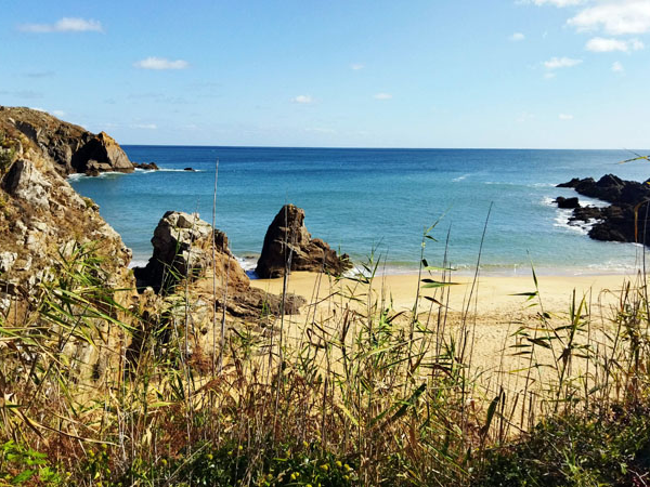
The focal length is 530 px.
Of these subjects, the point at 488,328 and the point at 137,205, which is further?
the point at 137,205

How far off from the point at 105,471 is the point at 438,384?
2273 mm

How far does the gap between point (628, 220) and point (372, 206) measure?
20489mm

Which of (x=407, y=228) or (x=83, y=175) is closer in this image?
(x=407, y=228)

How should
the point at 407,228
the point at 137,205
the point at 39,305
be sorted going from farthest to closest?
1. the point at 137,205
2. the point at 407,228
3. the point at 39,305

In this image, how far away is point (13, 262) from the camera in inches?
309

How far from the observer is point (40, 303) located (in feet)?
10.0

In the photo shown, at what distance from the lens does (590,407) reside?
3775mm

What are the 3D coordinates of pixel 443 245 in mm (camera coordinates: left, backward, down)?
(-5945, -26593, 82)

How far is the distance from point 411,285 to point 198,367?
15433mm

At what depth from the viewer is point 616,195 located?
4887 centimetres

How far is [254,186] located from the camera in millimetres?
63252

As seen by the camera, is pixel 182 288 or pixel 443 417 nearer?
pixel 443 417

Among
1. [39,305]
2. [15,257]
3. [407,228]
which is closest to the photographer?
[39,305]

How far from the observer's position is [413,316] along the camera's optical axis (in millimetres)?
3922

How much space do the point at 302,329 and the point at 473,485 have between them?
1.84 metres

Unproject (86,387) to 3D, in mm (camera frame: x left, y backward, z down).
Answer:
(2595, -5774, 1572)

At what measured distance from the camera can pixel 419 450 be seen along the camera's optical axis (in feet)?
10.6

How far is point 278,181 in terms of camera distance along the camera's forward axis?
73.4 metres

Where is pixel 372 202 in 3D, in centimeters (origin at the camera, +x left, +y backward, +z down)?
(-431, -4847, -371)

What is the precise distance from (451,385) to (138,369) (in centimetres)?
212

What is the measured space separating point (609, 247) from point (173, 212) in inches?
965

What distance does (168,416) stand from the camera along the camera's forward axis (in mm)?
4051
